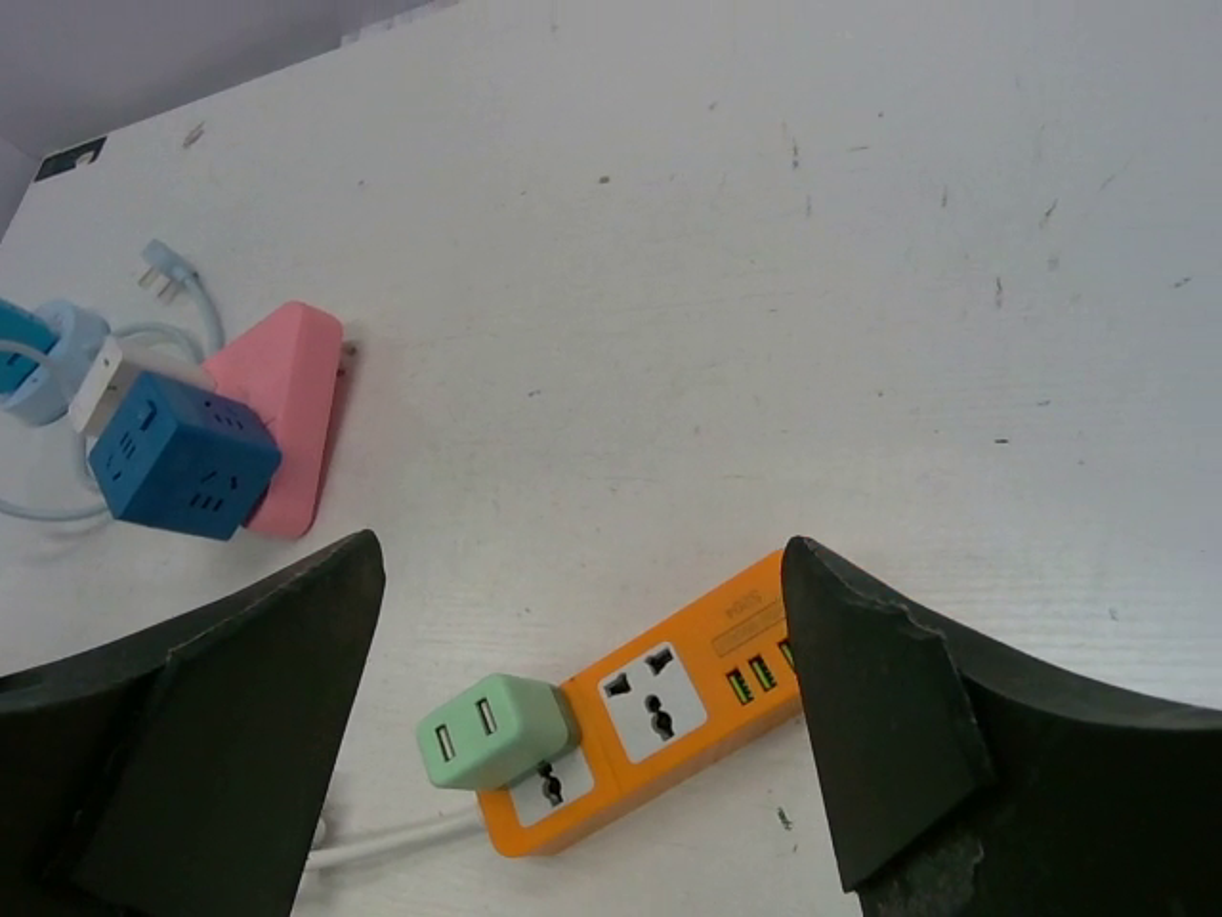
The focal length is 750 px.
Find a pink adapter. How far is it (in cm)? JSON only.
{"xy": [281, 367], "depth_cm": 42.2}
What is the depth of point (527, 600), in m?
0.350
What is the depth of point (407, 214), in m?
0.503
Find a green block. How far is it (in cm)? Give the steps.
Position in the image: (506, 725)
Edges: (427, 771), (559, 695)
Size in pixels = sqrt((559 - 427)**2 + (771 - 695)**2) = 152 px
Physical size ~ 5.3 cm
Depth = focal length * physical size / size in pixels = 750 * 5.3 / 152 = 26.2 cm
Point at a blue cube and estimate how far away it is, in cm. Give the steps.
Position in the image: (184, 459)
Edges: (162, 527), (207, 391)
Size in pixels = sqrt((207 - 162)**2 + (527 - 391)**2) = 143 px
Physical size ~ 7.4 cm
Depth = focal length * physical size / size in pixels = 750 * 7.4 / 143 = 38.8 cm
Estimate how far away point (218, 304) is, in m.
0.557
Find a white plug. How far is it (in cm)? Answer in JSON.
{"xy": [121, 362], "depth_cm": 40.9}
